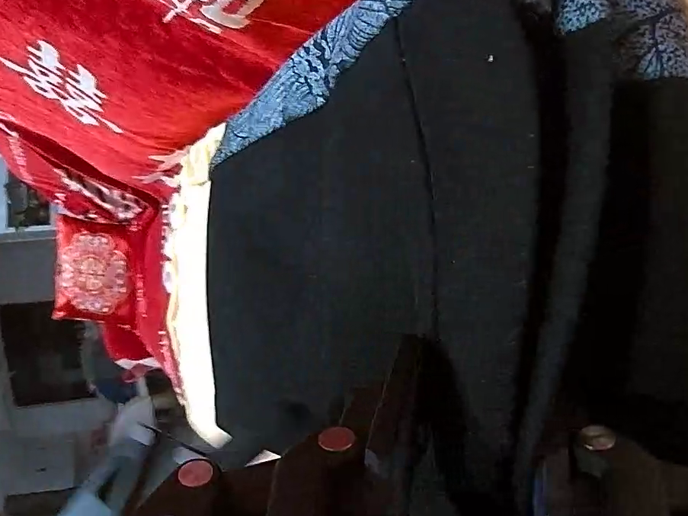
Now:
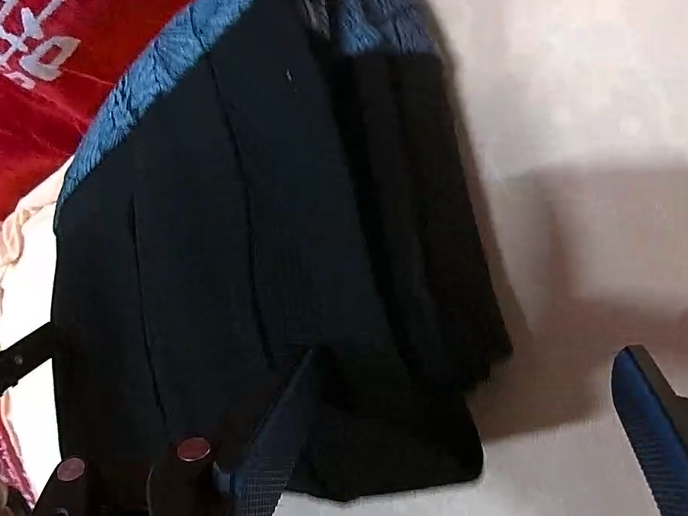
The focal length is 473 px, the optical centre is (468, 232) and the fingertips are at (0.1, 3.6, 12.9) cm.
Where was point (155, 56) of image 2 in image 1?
[344, 15]
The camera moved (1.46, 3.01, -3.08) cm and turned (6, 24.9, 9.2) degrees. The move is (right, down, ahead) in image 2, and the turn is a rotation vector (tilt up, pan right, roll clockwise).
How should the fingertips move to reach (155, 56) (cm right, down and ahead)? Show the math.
Same point in image 1: (344, 15)
Lens distortion: too large to triangulate
Depth ≈ 14.9 cm
Right of the camera ≈ -12.5 cm
Down from the camera ≈ -7.0 cm
Offset = (right, down, depth) − fingertips = (-12.5, -7.0, 14.9) − (0.1, 3.6, 12.9) = (-12.6, -10.6, 2.0) cm
Is that point where the fingertips would close? no
